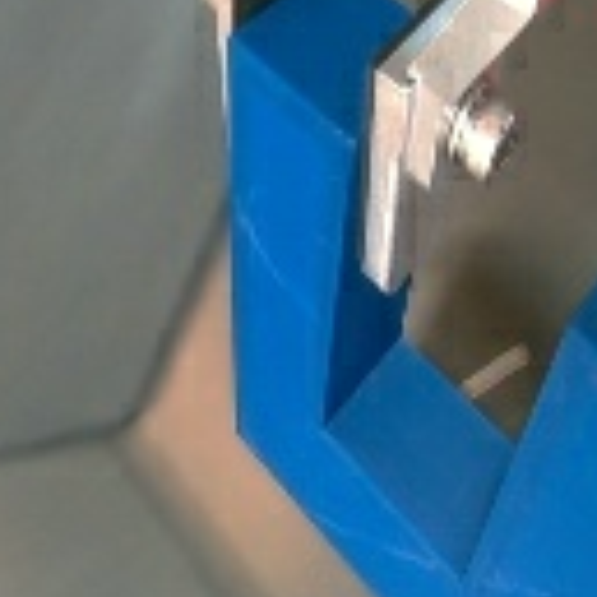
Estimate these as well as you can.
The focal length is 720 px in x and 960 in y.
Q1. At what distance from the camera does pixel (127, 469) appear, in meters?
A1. Around 0.528 m

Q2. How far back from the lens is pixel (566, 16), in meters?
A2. Around 0.397 m

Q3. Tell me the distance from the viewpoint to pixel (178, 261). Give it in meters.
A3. Around 0.500 m

